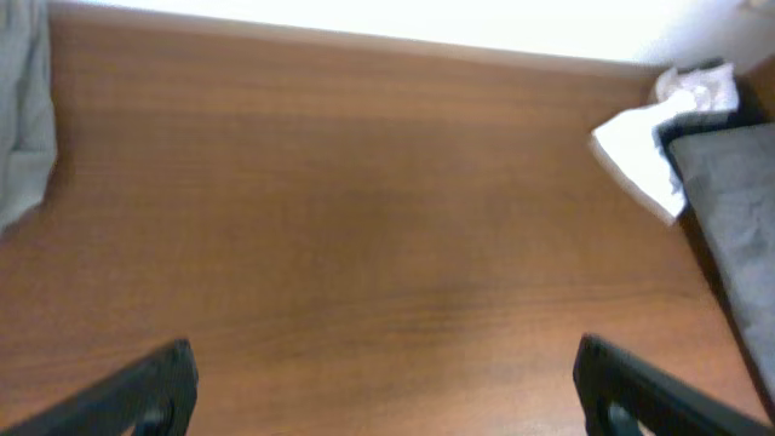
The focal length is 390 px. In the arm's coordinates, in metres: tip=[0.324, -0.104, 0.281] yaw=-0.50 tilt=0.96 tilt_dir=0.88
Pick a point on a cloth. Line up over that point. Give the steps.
Cloth: pixel (28, 141)
Where the gripper would land: (300, 403)
Error right in the picture ≈ -0.270 m
Error up in the picture ≈ 0.211 m
Picture right, in the arm's axes = (cos(yaw), sin(yaw)) = (cos(-0.50), sin(-0.50)) = (0.878, -0.479)
Picture up, in the arm's axes = (-sin(yaw), cos(yaw)) = (0.479, 0.878)
Move = error right * picture right + error up * picture up = -0.270 * (0.878, -0.479) + 0.211 * (0.479, 0.878) = (-0.136, 0.315) m
Goal = tip + move = (0.324, -0.104) + (-0.136, 0.315) = (0.188, 0.211) m
Distance to move = sqrt((-0.136)^2 + 0.315^2) = 0.343 m
Already lined up (within 0.02 m)? 0.343 >= 0.02, so no
